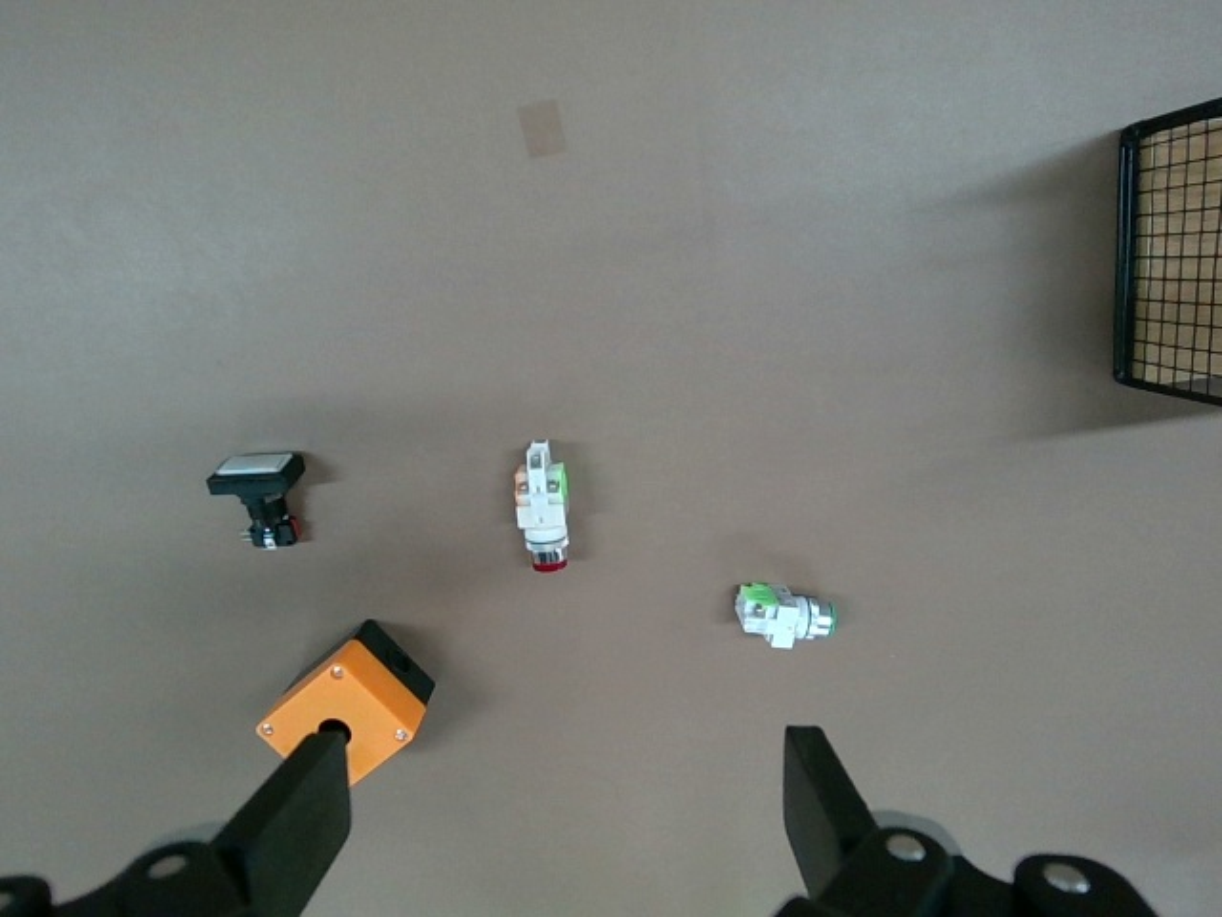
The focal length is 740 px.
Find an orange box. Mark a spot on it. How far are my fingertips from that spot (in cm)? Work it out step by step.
Where the fingertips would meet: pixel (570, 746), depth ~ 16.4 cm
Orange box: pixel (367, 692), depth ~ 46.6 cm
Forward = object depth - fingertip depth = 46.6 - 16.4 = 30.2 cm
Right of the fingertips ~ -14.7 cm
Down from the fingertips ~ 8.1 cm
Straight-line distance = sqrt(forward**2 + right**2 + down**2) = sqrt(30.2**2 + (-14.7)**2 + 8.1**2) = 34.6 cm
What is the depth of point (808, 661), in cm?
54.0
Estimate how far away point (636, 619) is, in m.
0.529
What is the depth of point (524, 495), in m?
0.466
